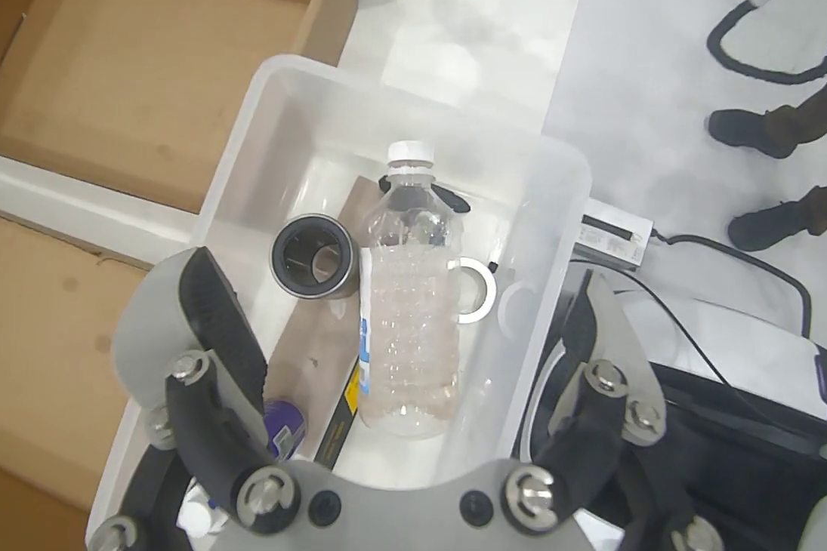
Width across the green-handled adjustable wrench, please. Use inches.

no green-handled adjustable wrench visible

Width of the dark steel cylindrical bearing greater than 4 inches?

nope

